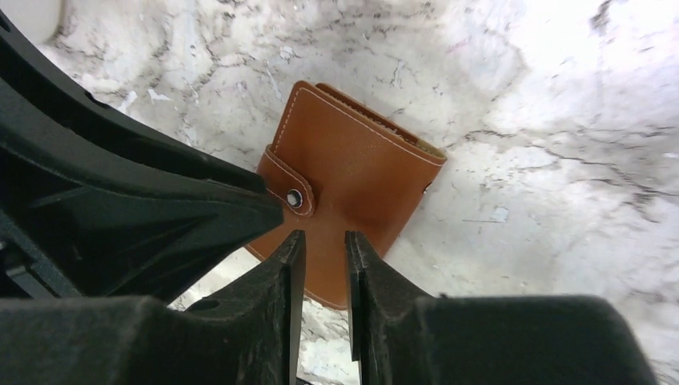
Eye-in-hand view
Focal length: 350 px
> How far is it from the fingertips to the stitched strap located at <283, 180>? Tell me briefly.
1.7 inches.
> How far is it from the fingertips to the wallet? Tell me briefly.
1.4 inches.
